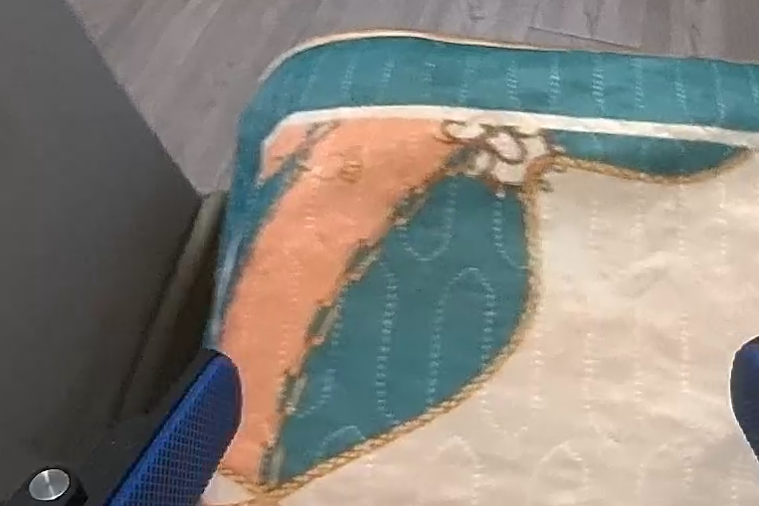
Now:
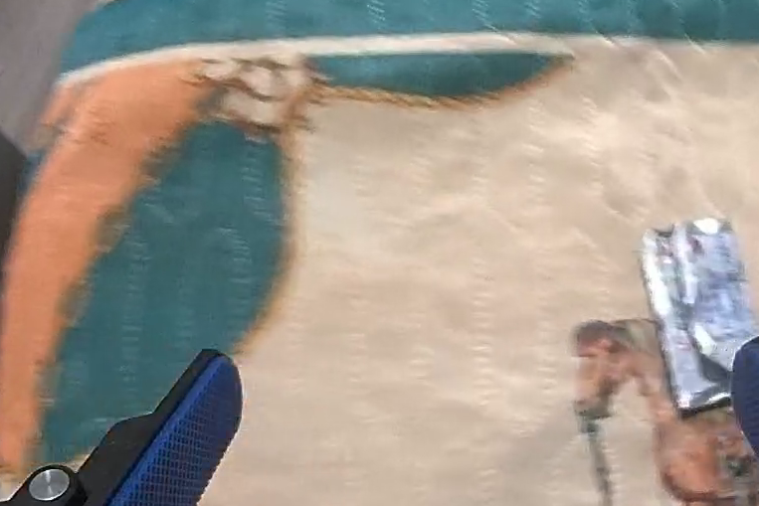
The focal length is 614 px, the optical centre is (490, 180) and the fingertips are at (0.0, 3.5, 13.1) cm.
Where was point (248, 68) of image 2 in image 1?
[491, 133]
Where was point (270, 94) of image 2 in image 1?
[513, 158]
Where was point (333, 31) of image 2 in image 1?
[564, 109]
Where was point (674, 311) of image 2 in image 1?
out of view
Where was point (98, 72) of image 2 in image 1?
[334, 116]
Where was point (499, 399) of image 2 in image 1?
[697, 413]
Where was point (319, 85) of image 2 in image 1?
[556, 155]
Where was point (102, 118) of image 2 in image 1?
[349, 160]
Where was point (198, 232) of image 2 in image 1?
[448, 269]
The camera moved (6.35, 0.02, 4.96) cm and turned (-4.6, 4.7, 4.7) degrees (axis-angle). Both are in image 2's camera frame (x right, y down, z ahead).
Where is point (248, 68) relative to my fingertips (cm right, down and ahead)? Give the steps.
Match in image 1: (491, 133)
Lens distortion: too large to triangulate
Depth by eye ≈ 20.6 cm
Right of the camera ≈ -8.7 cm
Down from the camera ≈ -4.0 cm
Offset = (right, down, depth) - fingertips = (-8.7, -4.0, 20.6) - (0.0, 3.5, 13.1) = (-8.7, -7.5, 7.5) cm
Between the fingers? no
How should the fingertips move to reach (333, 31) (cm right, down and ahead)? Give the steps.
Match in image 1: (564, 109)
Lens distortion: small
With the camera's turn undone = (564, 109) rotated by (4.6, -4.7, -4.7) degrees = (506, 55)
Parallax in x = 506 - 333 = 173 px
Pixels from centre = 506 - 490 = 16 px
Depth = (focal length · move right - pixels from centre · move ahead) / parallax = (614 · 6.35 - 16 · 4.96) / 173 = (3898.9 - 79.36) / 173 = 3819.54 / 173 = 22.1 cm
Right of the camera ≈ -5.9 cm
Down from the camera ≈ -5.6 cm
Offset = (right, down, depth) - fingertips = (-5.9, -5.6, 22.1) - (0.0, 3.5, 13.1) = (-5.9, -9.1, 9.0) cm
Between the fingers? no
